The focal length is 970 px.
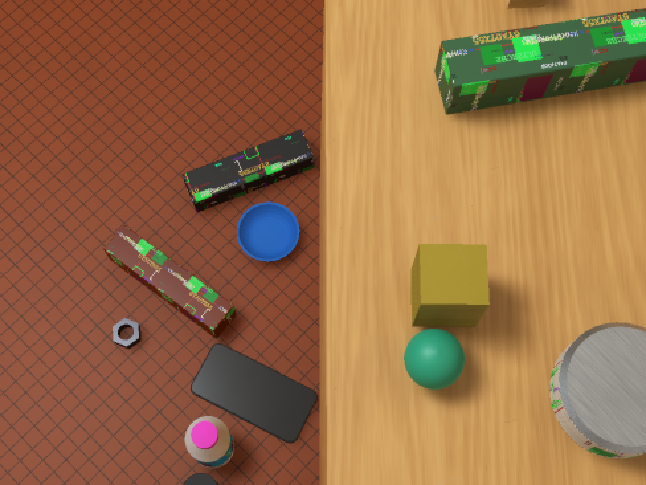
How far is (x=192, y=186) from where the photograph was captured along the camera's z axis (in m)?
1.273

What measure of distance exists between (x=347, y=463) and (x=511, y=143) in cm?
26.1

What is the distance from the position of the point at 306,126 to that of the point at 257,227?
16.3cm

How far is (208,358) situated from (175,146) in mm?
301

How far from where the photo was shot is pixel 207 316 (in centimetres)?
120.6

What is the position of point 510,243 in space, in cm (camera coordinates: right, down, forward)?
(13.3, 0.0, 69.0)

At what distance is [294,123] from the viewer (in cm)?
134.4

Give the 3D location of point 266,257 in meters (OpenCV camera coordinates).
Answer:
(-0.073, 0.020, 1.268)

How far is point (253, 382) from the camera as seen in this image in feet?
3.998

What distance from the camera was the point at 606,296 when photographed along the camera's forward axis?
678mm

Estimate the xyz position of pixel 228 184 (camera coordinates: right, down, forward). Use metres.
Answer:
(-0.124, -0.075, 1.274)

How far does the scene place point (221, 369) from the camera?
1223 millimetres

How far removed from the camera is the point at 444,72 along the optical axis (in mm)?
703

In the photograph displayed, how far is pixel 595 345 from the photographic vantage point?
0.631m

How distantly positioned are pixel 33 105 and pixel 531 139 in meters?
0.848

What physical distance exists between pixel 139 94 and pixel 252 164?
0.673ft

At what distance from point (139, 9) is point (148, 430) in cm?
59.9

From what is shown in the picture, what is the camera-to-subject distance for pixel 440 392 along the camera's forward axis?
0.655m
